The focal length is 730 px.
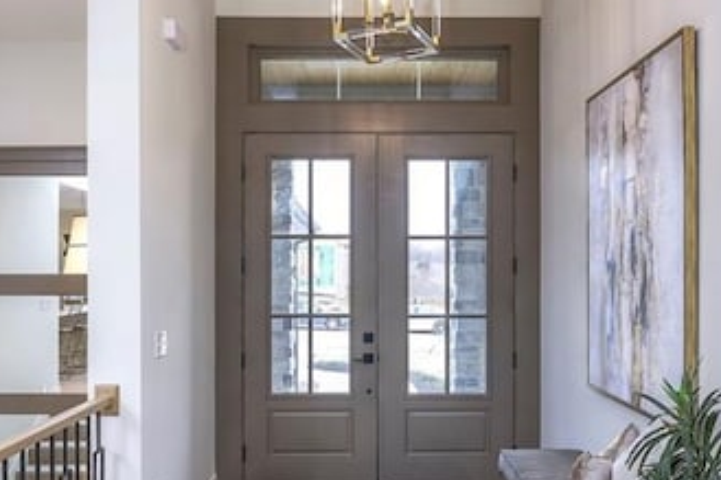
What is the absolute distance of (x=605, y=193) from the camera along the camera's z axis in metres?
3.34

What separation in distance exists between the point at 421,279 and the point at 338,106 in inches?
49.3

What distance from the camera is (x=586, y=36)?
12.5 ft

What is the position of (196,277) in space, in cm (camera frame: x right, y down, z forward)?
(-93, 22, 418)

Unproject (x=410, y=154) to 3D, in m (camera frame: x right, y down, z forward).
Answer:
(0.33, -0.55, 4.83)

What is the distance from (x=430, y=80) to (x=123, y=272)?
2.64 m

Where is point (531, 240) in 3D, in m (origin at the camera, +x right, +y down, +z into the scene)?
(1.13, 0.01, 4.80)

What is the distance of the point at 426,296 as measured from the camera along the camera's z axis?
4800 millimetres

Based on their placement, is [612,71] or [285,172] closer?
[612,71]

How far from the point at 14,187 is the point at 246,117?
1.53m

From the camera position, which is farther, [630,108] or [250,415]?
[250,415]

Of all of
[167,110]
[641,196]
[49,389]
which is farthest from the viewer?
[49,389]

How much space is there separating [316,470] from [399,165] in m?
2.07

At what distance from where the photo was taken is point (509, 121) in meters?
4.85

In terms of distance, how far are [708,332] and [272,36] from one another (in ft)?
11.3

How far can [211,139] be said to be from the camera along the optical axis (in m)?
4.67

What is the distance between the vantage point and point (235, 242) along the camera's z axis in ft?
15.7

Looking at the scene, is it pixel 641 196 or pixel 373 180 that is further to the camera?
pixel 373 180

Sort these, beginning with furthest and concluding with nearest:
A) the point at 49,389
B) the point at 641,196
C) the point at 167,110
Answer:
the point at 49,389
the point at 167,110
the point at 641,196

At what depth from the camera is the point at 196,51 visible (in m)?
4.28

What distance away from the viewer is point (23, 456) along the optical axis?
246 centimetres

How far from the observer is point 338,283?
478 centimetres

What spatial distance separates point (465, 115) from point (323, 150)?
37.9 inches
